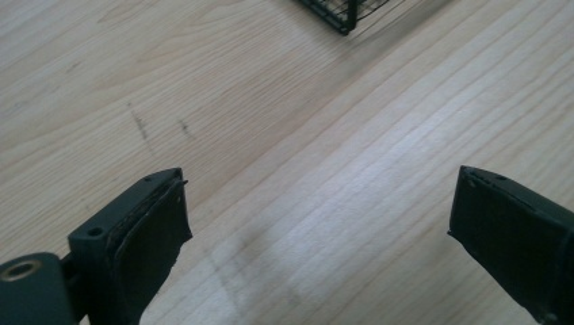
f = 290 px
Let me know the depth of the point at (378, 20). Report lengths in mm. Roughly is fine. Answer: ~165 mm.
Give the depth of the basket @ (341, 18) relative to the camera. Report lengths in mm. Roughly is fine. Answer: ~155 mm.
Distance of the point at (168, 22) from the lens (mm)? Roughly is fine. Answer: ~192 mm.
